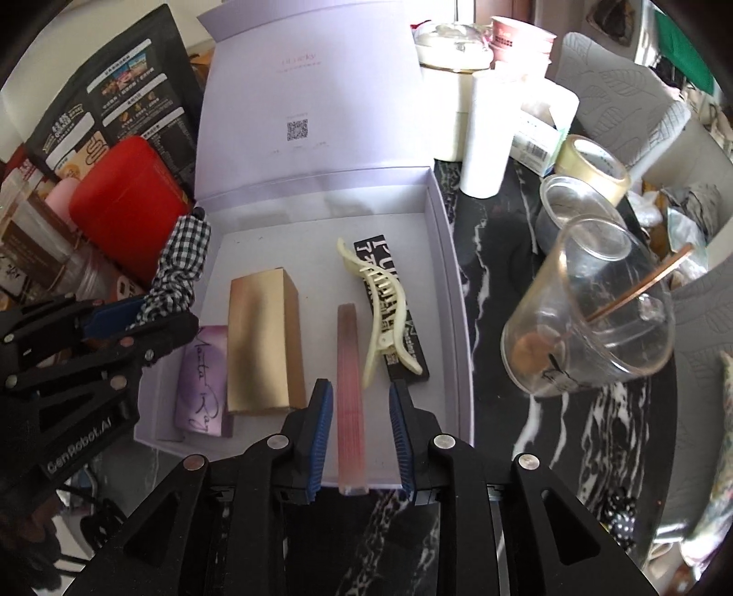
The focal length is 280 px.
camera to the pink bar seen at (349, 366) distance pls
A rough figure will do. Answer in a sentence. The pink bar seen at (349, 366) sits about 17 centimeters away.
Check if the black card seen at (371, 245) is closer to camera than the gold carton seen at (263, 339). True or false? false
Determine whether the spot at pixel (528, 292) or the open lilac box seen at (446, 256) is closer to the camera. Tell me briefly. Going with the spot at pixel (528, 292).
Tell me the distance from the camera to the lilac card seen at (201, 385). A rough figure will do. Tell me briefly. Looks like 19 centimeters.
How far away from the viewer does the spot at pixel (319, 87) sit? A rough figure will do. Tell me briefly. Around 19 centimeters.
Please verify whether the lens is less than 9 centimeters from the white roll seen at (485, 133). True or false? false
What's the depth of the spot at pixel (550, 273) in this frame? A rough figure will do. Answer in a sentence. The spot at pixel (550, 273) sits about 11 centimeters away.
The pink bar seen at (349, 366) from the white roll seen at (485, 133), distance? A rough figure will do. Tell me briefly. About 22 centimeters, straight-line.
